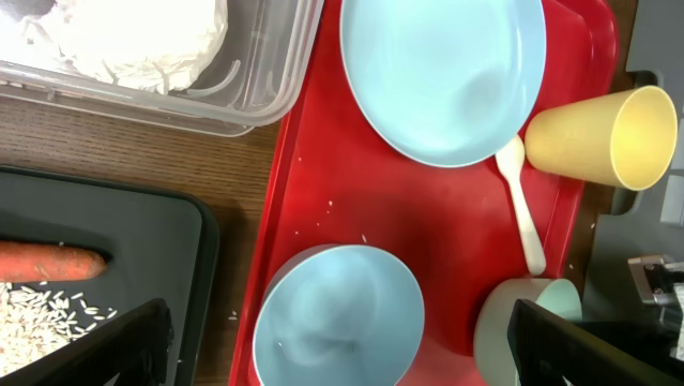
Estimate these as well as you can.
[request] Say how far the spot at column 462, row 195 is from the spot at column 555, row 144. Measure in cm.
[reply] approx. 8.7 centimetres
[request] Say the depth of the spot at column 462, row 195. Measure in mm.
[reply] approx. 301 millimetres
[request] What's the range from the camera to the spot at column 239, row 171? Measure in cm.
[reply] approx. 23.5 centimetres
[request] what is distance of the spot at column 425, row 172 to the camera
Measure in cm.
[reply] approx. 28.5 centimetres
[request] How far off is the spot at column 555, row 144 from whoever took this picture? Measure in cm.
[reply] approx. 29.1 centimetres
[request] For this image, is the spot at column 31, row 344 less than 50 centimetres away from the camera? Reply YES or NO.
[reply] YES
